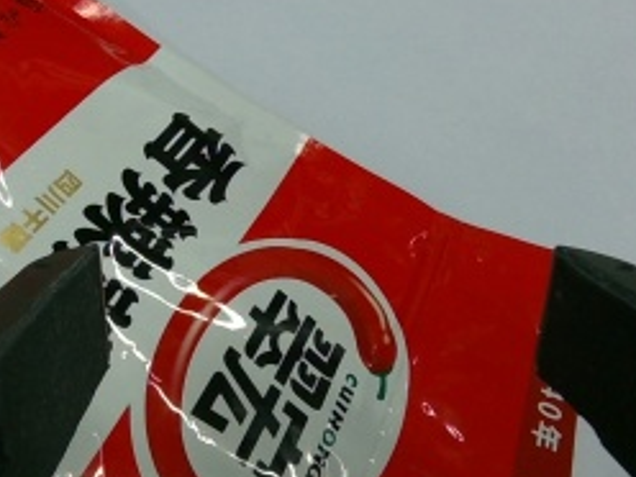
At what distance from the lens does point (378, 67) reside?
21.9cm

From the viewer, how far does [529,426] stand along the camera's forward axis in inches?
5.80

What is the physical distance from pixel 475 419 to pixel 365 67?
5.31 inches

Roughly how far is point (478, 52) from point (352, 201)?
4.39 inches

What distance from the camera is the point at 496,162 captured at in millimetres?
213

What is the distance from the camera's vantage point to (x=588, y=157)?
0.233m

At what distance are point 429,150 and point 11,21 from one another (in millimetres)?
141

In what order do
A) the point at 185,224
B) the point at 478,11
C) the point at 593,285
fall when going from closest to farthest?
the point at 593,285 < the point at 185,224 < the point at 478,11

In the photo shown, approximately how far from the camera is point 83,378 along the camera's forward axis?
0.280 feet

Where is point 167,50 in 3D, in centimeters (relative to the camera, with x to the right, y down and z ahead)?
(-5.0, -6.3, 18.2)

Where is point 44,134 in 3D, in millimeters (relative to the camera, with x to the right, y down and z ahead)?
(-71, -27, 139)

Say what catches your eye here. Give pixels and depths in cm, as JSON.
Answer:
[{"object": "red pouch", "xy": [244, 355], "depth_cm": 13.9}]

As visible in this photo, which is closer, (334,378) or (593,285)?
(593,285)

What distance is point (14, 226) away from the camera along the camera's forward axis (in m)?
0.127

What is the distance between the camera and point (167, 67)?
178 millimetres

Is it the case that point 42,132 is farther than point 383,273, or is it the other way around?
point 383,273

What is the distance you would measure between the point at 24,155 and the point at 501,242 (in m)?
0.142

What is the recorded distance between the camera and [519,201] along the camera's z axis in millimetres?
207
